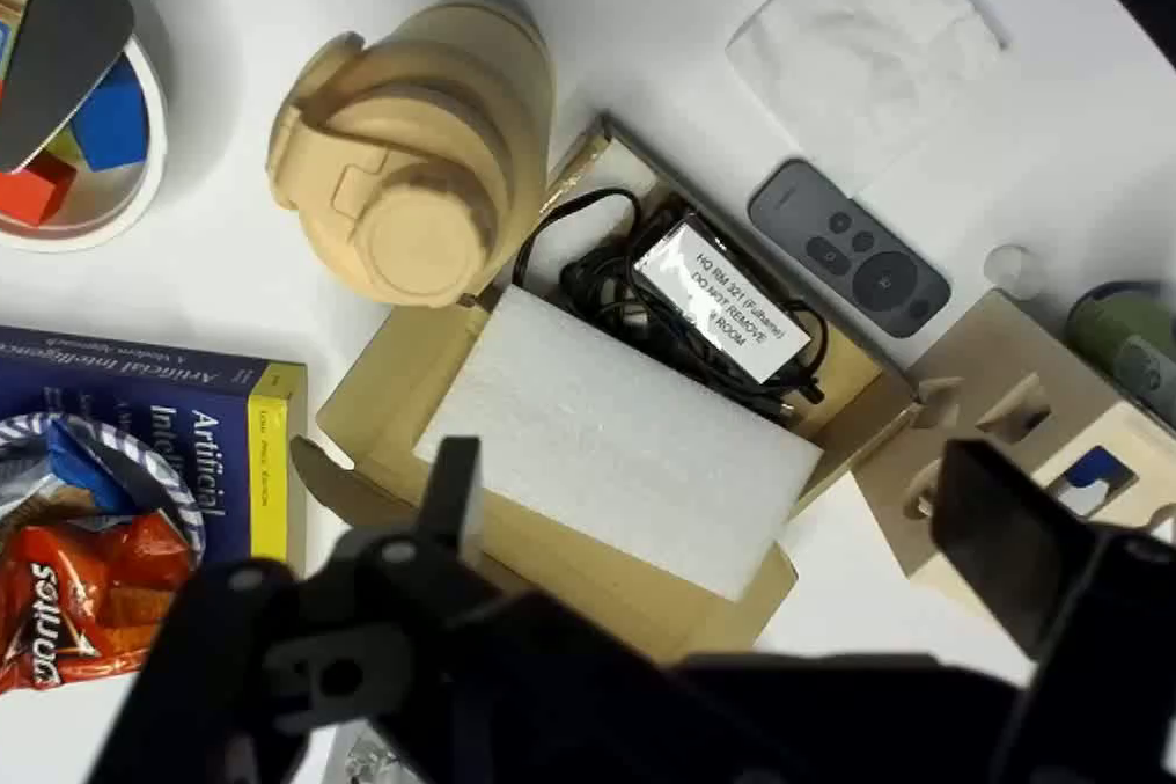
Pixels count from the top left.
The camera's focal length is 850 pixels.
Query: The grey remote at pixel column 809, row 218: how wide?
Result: Approx. 4.6 centimetres
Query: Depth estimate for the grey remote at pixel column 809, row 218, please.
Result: Approx. 50.5 centimetres
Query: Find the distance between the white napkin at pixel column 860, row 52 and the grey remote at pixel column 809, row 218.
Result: Approx. 9.4 centimetres
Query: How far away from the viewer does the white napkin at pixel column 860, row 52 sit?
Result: Approx. 46.7 centimetres
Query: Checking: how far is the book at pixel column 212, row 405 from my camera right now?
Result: Approx. 51.0 centimetres
